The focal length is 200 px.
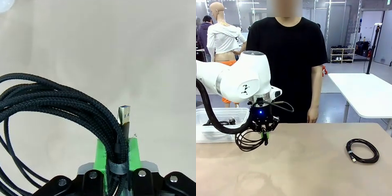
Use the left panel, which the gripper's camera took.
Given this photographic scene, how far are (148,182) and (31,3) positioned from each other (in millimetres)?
278

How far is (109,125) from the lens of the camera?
13.0 centimetres

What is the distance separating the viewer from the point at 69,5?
10.11 inches

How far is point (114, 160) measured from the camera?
0.438ft

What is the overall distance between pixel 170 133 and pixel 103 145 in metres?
0.196

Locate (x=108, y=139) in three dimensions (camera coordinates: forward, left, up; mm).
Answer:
(131, -7, -29)

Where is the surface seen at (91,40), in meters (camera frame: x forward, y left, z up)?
(0.267, 0.010, 0.080)

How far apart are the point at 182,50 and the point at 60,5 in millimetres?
188

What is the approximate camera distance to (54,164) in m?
0.322

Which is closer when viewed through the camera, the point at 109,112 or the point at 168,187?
the point at 168,187

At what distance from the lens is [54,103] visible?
12.5cm

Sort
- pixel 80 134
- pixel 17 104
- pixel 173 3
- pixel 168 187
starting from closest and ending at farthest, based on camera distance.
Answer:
pixel 168 187
pixel 17 104
pixel 173 3
pixel 80 134

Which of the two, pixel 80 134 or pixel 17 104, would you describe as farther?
pixel 80 134

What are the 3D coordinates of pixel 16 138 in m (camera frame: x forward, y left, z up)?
(0.314, 0.142, -0.068)

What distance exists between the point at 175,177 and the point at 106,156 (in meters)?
0.049

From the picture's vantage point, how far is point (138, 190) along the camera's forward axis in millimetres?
89

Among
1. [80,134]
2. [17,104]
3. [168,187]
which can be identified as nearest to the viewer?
[168,187]

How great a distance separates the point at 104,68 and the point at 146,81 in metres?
0.062

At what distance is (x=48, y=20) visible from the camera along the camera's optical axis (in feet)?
0.867

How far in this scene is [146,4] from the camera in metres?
0.249

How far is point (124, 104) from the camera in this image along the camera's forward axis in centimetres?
28.6

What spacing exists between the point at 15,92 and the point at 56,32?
16.4cm

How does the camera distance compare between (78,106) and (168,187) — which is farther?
(78,106)
